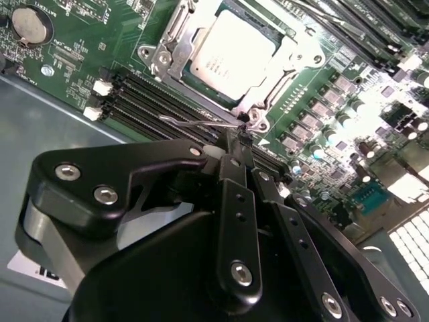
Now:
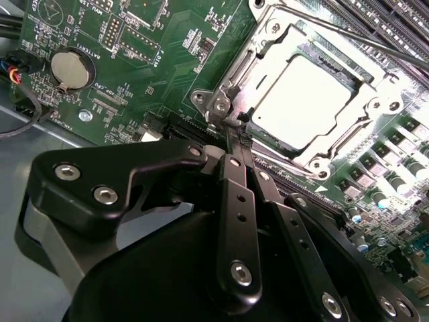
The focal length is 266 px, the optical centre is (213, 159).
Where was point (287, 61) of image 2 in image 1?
[215, 15]
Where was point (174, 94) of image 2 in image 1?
[123, 50]
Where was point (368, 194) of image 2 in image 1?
[307, 147]
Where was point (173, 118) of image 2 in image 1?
[123, 71]
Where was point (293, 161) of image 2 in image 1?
[233, 112]
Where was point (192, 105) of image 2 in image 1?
[140, 60]
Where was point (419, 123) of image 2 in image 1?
[339, 75]
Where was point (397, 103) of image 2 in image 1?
[320, 57]
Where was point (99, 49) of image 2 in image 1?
[55, 7]
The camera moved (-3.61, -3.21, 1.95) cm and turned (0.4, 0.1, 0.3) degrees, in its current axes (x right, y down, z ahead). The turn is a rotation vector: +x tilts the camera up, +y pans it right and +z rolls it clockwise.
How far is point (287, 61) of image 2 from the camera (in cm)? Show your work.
In image 1: (215, 15)
Lens distortion: small
With the camera's turn undone = (215, 15) rotated by (-0.4, -0.1, -0.3) degrees = (214, 17)
Shift in x = 214 − 287 = -73 px
Pixels from centre = 214 − 213 = 1 px
Depth = (focal length × move right − pixels from centre × move ahead) / shift = (266 × (-3.61) − 1 × 1.95) / (-73) = (-960.26 − 1.95) / (-73) = -962.21 / (-73) = 13.2 cm
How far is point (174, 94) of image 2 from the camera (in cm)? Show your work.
In image 1: (123, 50)
Lens distortion: small
With the camera's turn undone = (123, 50) rotated by (-0.4, -0.1, -0.3) degrees = (122, 53)
Shift in x = 122 − 174 = -52 px
Pixels from centre = 122 − 213 = -91 px
Depth = (focal length × move right − pixels from centre × move ahead) / shift = (266 × (-3.61) − (-91) × 1.95) / (-52) = (-960.26 − (-177.45)) / (-52) = -782.81 / (-52) = 15.1 cm
